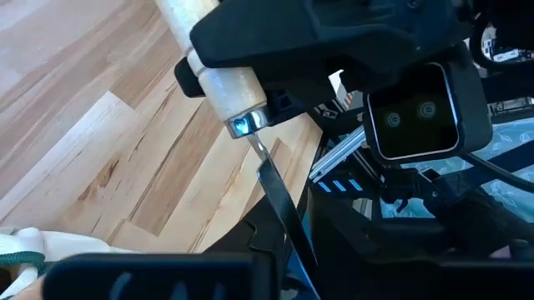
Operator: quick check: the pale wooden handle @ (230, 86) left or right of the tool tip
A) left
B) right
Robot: A
